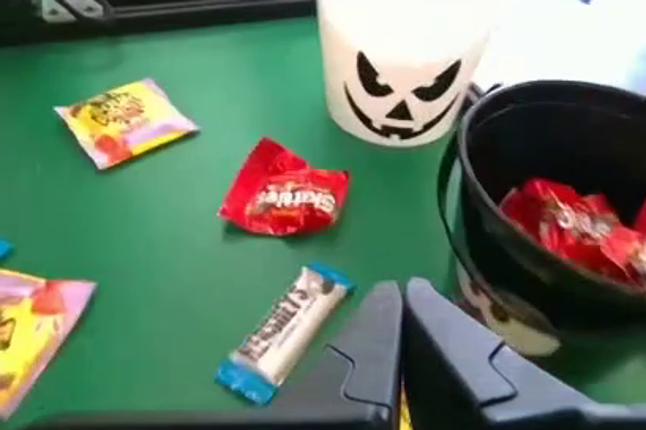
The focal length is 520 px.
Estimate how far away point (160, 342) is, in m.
0.280
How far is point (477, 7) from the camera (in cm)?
33.6
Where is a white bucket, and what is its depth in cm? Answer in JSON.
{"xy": [403, 40], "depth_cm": 33.7}
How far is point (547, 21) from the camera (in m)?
2.650
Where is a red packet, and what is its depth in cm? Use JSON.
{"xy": [288, 198], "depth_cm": 34.5}
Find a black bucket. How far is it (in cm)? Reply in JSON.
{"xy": [515, 269], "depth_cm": 21.8}
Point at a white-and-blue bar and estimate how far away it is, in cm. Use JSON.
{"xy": [285, 332], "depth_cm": 28.4}
